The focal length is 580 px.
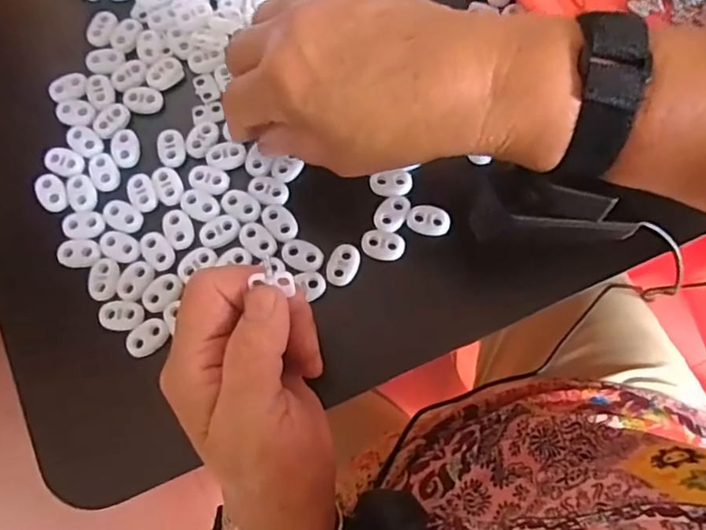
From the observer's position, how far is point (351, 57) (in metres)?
0.230

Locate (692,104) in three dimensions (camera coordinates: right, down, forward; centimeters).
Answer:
(12.6, -6.0, 21.9)

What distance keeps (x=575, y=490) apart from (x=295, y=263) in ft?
0.575

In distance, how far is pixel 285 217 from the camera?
0.316m

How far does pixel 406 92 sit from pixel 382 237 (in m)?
0.101

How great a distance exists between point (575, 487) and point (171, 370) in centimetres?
19.3

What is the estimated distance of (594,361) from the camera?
49.4 centimetres

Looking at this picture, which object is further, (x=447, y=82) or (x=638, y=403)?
(x=638, y=403)

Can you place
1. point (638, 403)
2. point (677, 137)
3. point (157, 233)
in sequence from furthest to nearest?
point (638, 403)
point (157, 233)
point (677, 137)

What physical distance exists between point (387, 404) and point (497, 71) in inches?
15.51

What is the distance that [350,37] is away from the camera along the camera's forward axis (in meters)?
0.232

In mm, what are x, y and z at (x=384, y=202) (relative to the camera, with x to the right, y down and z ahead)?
(17, -34, 317)

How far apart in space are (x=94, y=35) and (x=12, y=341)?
184 millimetres

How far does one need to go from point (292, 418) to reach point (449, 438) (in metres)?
0.179

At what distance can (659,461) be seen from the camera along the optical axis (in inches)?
10.63

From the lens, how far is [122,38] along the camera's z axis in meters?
0.344

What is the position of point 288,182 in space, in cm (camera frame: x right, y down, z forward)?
(-3.6, -4.6, 32.3)

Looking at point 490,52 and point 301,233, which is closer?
point 490,52

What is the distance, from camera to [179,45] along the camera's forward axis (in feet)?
1.126

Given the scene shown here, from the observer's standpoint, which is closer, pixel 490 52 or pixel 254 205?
pixel 490 52

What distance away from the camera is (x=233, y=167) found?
0.323 metres

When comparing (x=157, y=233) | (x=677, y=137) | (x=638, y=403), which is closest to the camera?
(x=677, y=137)

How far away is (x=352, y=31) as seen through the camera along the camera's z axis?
0.233 meters
